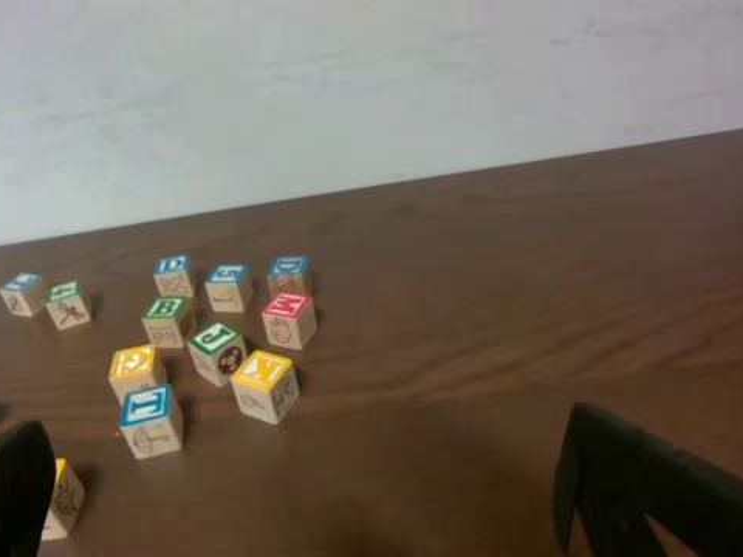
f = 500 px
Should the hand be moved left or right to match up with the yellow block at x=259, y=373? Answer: left
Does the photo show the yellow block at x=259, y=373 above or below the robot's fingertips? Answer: above
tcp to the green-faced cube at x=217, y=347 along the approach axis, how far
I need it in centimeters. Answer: 22.3 cm
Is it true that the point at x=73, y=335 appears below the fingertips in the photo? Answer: no
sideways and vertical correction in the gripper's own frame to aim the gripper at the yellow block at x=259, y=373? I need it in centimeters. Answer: left 2.5 cm, then down 11.6 cm
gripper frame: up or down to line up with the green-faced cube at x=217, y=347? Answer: down
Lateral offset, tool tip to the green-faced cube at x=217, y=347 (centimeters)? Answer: left 5.6 cm
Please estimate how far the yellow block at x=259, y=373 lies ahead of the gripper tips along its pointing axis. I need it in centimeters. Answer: 19.0 cm
